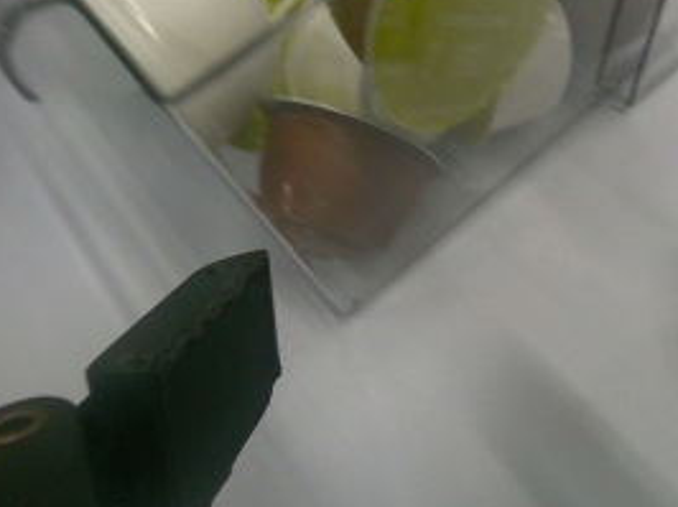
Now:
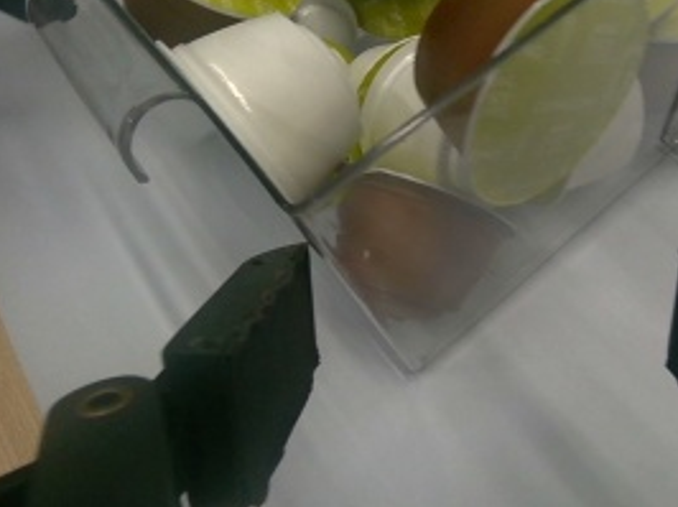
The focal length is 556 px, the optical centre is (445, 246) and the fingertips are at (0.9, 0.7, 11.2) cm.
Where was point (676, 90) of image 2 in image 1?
[607, 29]
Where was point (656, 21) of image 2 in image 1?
out of view
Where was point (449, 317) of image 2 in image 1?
[379, 257]
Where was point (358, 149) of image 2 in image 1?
[280, 85]
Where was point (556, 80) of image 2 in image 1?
out of view
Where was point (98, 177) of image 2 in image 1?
[23, 135]
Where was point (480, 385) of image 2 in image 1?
[415, 329]
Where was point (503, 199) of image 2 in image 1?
[418, 125]
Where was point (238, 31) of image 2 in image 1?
out of view
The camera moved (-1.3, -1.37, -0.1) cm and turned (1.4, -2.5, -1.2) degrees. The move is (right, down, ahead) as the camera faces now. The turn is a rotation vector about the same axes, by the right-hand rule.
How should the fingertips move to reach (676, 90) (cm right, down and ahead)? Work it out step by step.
In image 1: (607, 29)
Lens distortion: small
With the camera's turn undone = (607, 29) rotated by (-1.4, 2.5, 1.2) degrees = (636, 45)
Disparity in y = 45 - 90 = -45 px
Pixels from centre = 45 - 246 = -201 px
Depth = (focal length * move down - pixels from centre * move ahead) / disparity = (556 * (-1.37) - (-201) * (-0.1)) / (-45) = (-761.72 - 20.1) / (-45) = -781.82 / (-45) = 17.4 cm
Right of the camera = (x - centre x) * depth / focal length = (676 - 445) * 17.4 / 556 = 7.2 cm
Down from the camera = (y - centre y) * depth / focal length = (90 - 246) * 17.4 / 556 = -4.9 cm
From the fingertips = (right, down, depth) - fingertips = (7.2, -4.9, 17.4) - (0.9, 0.7, 11.2) = (6.3, -5.6, 6.2) cm
Between the fingers? no
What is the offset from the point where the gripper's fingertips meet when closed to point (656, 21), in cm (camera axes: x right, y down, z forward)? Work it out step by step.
In image 1: out of view, so can't triangulate
Estimated depth ~ 12.1 cm
Right of the camera = (x - centre x) * depth / focal length = (656 - 445) * 12.1 / 556 = 4.6 cm
Down from the camera = (y - centre y) * depth / focal length = (21 - 246) * 12.1 / 556 = -4.9 cm
From the fingertips = (right, down, depth) - fingertips = (4.6, -4.9, 12.1) - (0.9, 0.7, 11.2) = (3.7, -5.6, 0.9) cm
Between the fingers? no
